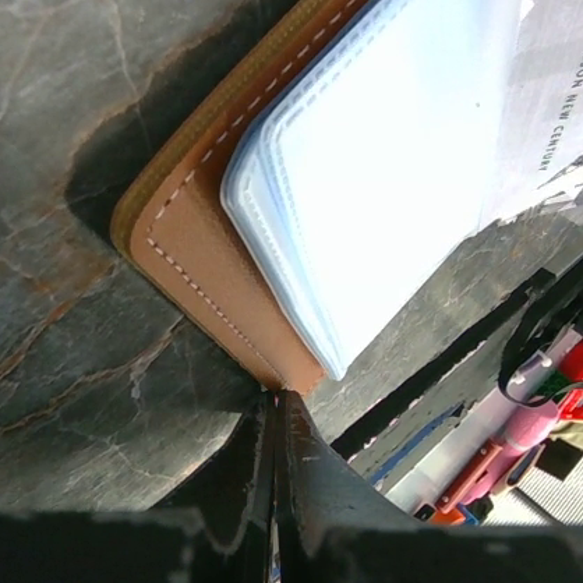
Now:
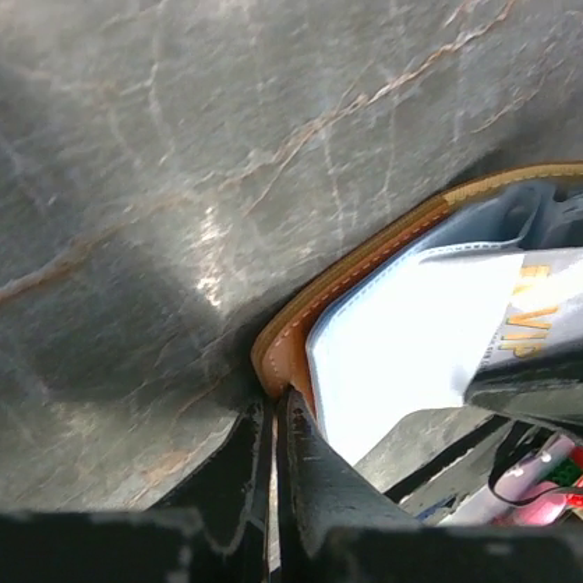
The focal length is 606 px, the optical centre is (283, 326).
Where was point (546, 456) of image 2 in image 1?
[546, 361]
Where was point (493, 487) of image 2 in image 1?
[503, 387]
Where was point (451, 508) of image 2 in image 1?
[458, 418]
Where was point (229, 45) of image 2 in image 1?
out of view
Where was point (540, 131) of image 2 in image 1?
out of view
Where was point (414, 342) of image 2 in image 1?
[471, 77]
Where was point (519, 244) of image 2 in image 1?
out of view
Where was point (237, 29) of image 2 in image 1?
out of view
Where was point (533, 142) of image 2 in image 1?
out of view
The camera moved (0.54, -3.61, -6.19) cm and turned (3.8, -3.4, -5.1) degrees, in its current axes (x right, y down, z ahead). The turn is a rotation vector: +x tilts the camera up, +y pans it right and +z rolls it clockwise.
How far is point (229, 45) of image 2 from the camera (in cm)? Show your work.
Match in image 1: out of view, so can't triangulate
Estimated depth ≈ 7.9 cm
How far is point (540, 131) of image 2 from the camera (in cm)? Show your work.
Match in image 1: out of view, so can't triangulate
Estimated depth ≈ 15.2 cm
